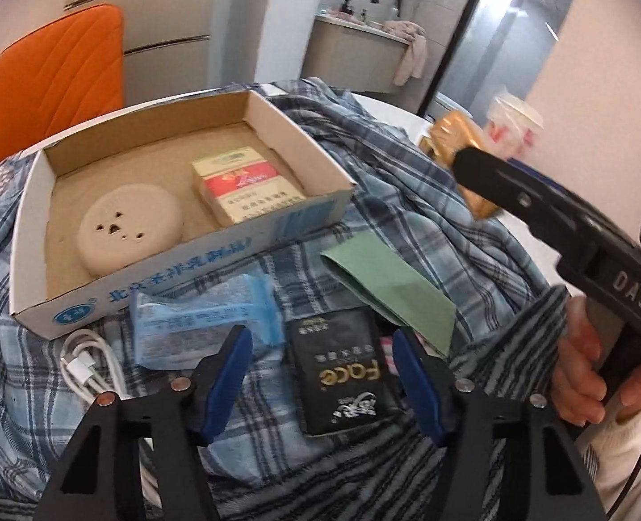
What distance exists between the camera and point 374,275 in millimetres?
168

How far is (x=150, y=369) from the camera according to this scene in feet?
0.409

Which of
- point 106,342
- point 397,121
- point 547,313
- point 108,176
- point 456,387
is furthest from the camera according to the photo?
point 397,121

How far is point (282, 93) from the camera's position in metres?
0.379

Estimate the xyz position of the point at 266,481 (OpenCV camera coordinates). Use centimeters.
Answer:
(-2.5, 10.4, 9.6)

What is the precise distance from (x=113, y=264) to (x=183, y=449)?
13.7 centimetres

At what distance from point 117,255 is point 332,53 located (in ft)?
4.630

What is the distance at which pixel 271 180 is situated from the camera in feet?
0.647

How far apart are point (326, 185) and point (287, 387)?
0.151 m

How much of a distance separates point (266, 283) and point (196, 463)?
0.114m

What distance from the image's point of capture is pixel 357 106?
0.377 m

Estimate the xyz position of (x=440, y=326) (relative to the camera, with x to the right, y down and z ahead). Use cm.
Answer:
(7.8, 4.3, 16.2)

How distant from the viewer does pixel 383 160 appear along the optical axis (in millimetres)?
270

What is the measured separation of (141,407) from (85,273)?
0.458 feet

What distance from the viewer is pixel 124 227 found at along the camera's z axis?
15.2 centimetres

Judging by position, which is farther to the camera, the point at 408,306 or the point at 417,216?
the point at 417,216

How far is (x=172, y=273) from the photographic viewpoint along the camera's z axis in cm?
14.2

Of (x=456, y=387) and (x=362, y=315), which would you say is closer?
(x=456, y=387)

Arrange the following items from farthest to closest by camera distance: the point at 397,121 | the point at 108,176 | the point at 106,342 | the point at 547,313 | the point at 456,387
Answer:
the point at 397,121
the point at 108,176
the point at 547,313
the point at 106,342
the point at 456,387

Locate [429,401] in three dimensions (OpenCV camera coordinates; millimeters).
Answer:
(33, 43, 71)

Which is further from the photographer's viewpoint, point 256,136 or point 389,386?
point 256,136

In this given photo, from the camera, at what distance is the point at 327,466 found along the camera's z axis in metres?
0.110

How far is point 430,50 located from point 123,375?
2149 millimetres
